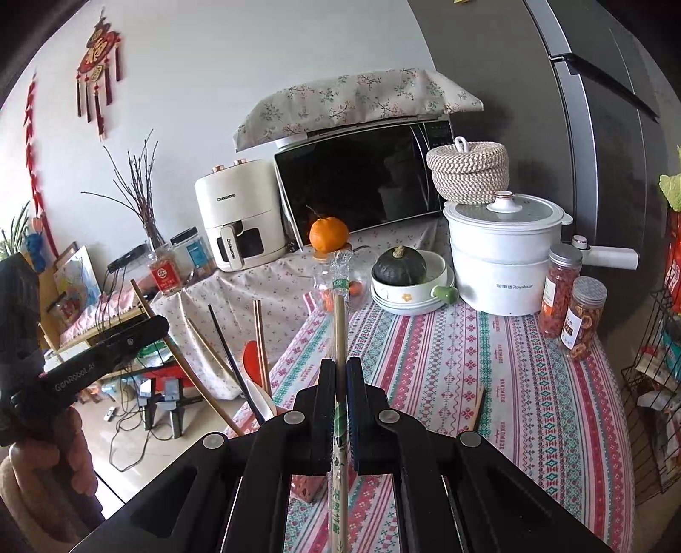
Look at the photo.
Operator: Looking at the picture, what's the actual width of the green squash at column 400, row 266, in centimetres? Tell me briefly.
Robot: About 9.8cm, judging by the image.
Operator: What distance separates the white pot at column 502, row 240 from the green squash at column 400, row 266, in centimetres? Tell me briefly.
Robot: About 19.0cm apart.
